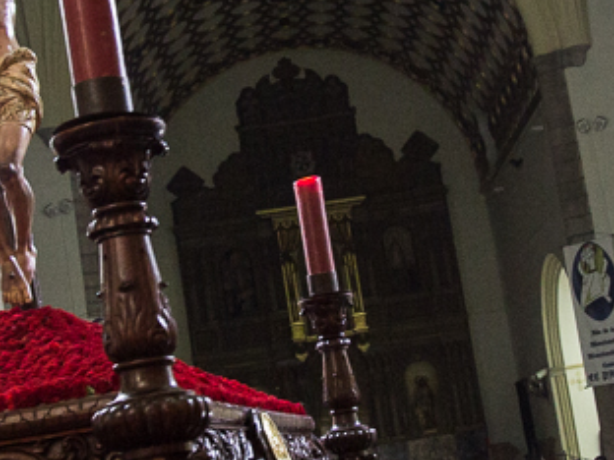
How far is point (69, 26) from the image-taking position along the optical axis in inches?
90.0

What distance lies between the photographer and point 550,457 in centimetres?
2551

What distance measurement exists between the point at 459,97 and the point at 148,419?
26.0 m

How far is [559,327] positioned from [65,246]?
8.83 metres

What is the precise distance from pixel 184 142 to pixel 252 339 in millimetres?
4059

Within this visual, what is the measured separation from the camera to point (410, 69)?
29.2 meters

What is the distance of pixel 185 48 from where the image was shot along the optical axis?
26159 mm

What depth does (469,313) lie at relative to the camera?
28619 mm

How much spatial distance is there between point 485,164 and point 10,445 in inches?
1005

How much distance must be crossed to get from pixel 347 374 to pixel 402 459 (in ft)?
73.1

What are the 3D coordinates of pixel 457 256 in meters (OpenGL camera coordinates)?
(2.84, -0.49, -29.08)

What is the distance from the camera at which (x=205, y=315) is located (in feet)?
93.7

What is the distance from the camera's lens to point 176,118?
1146 inches

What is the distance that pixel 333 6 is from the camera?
1052 inches

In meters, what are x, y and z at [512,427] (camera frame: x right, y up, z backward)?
(3.73, -3.60, -28.13)

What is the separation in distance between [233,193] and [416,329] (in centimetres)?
427

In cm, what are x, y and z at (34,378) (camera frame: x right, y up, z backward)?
(-53, -29, -296)

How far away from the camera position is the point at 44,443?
2.70 meters
